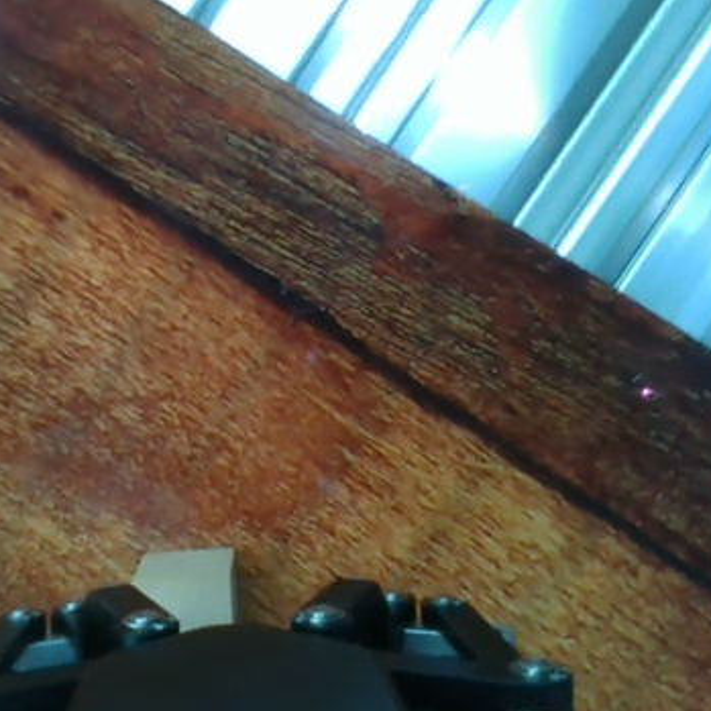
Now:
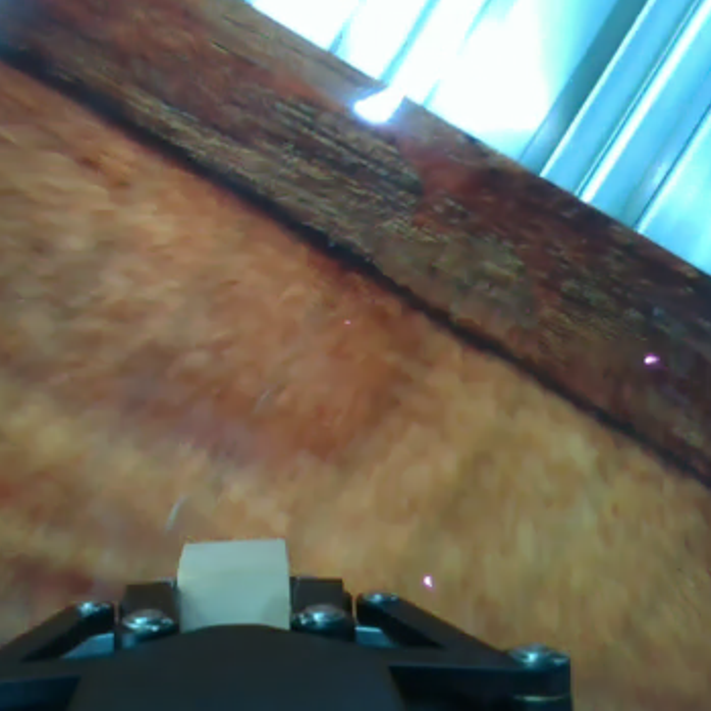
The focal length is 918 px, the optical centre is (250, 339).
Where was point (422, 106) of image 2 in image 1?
[387, 145]
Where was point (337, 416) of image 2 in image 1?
[282, 482]
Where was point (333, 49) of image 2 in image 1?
[293, 80]
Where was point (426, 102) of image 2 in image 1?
[392, 141]
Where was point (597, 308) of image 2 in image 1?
[571, 372]
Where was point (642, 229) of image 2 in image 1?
[623, 286]
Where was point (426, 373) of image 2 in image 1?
[381, 438]
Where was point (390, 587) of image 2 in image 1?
hidden
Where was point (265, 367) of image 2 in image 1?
[205, 424]
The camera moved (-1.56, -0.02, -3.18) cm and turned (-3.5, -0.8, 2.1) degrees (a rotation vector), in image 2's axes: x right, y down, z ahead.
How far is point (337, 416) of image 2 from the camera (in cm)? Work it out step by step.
In image 1: (282, 482)
Lens distortion: small
With the camera's turn undone = (282, 482) rotated by (3.5, 0.8, -2.1) degrees = (299, 424)
Disparity in x = 299 - 337 = -38 px
Pixels from centre = 299 - 250 = 49 px
Depth = (focal length * move right - pixels from centre * move ahead) / disparity = (918 * (-1.56) - 49 * (-3.18)) / (-38) = (-1432.08 - (-155.82)) / (-38) = -1276.26 / (-38) = 33.6 cm
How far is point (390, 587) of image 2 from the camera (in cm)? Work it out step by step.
In image 1: hidden, so can't triangulate
Estimated depth ~ 34.3 cm
